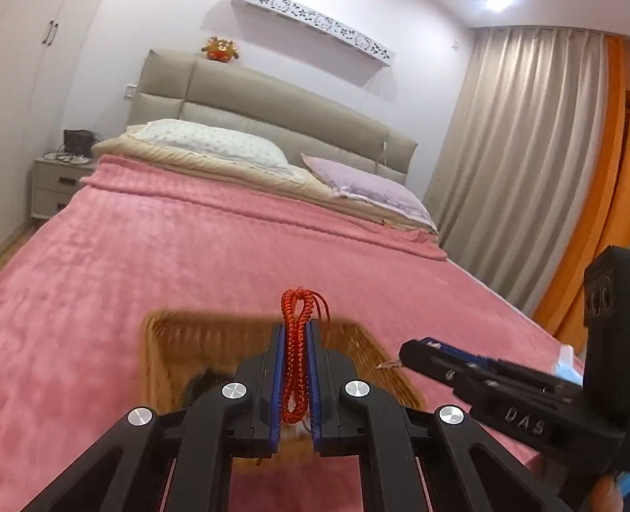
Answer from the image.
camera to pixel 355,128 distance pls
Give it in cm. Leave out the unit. 184.4
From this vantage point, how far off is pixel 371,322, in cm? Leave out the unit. 58.1
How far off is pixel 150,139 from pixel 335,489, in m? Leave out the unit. 1.201
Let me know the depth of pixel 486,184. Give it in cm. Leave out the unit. 195.5
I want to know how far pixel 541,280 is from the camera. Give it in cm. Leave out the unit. 149.7
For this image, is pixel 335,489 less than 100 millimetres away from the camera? no
